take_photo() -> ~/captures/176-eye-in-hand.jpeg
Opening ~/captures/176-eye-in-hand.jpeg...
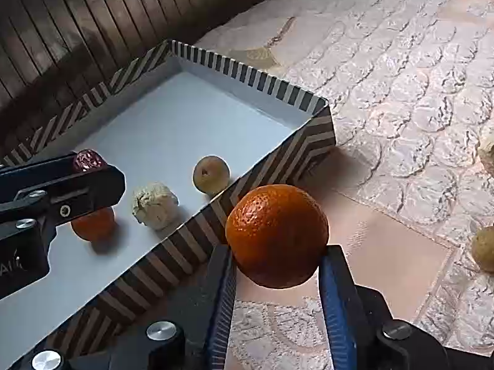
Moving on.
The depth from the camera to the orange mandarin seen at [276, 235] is 11.1 centimeters.
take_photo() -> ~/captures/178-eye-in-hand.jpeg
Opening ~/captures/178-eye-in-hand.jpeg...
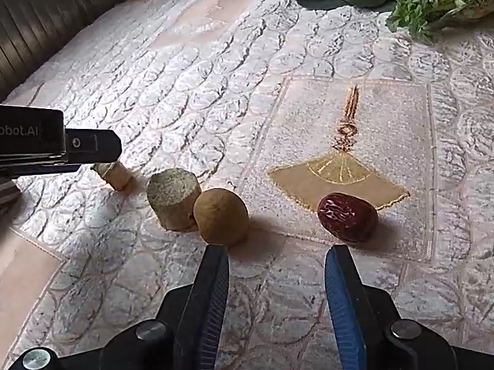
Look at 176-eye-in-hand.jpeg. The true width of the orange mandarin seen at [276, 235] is 3.1 centimeters.
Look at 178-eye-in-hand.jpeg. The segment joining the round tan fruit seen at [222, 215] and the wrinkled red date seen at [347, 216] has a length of 5.6 centimeters.
